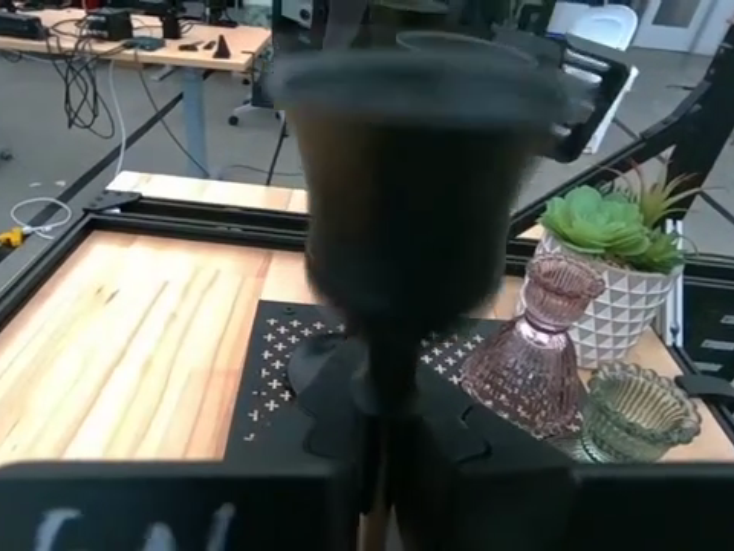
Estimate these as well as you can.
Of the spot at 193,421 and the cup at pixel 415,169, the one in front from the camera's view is the cup at pixel 415,169.
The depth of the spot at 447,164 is 6.4 cm.
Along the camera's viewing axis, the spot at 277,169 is 284.8 cm out.
